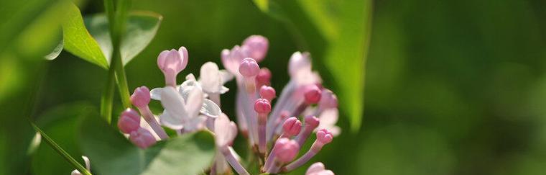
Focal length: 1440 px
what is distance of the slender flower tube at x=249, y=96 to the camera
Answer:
330 mm
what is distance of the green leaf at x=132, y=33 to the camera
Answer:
316 mm
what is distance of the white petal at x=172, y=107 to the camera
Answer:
275 mm
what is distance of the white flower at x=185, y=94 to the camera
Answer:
285 mm
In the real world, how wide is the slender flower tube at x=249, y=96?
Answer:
3 mm
